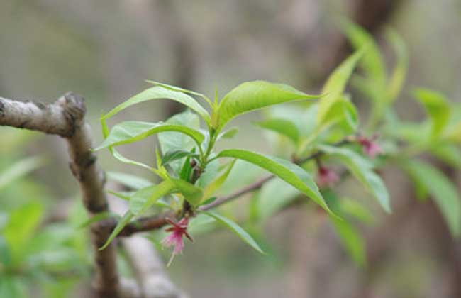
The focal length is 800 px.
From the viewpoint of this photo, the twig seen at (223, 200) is 0.351 m away.
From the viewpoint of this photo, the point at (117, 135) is 0.279 m away.
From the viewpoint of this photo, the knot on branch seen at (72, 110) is 0.301 m away.
